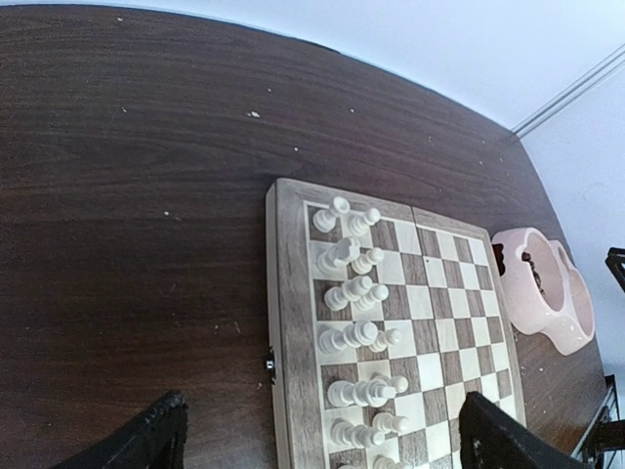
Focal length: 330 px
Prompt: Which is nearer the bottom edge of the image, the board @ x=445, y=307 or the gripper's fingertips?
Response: The gripper's fingertips.

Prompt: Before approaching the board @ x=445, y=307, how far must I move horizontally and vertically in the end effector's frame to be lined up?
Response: 11.4 centimetres to the right, then 8.7 centimetres down.

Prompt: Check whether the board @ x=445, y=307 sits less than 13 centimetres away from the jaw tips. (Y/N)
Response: N.

